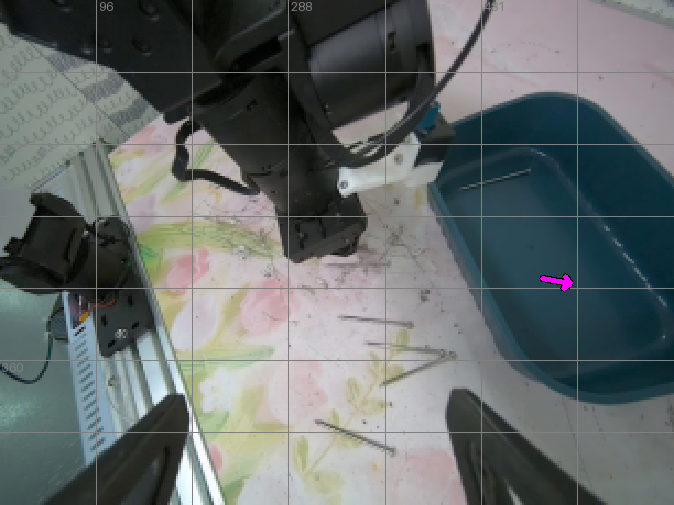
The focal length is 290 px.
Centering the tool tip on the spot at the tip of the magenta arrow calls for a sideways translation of 24 cm to the right.
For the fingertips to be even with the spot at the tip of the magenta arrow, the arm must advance 17 cm.
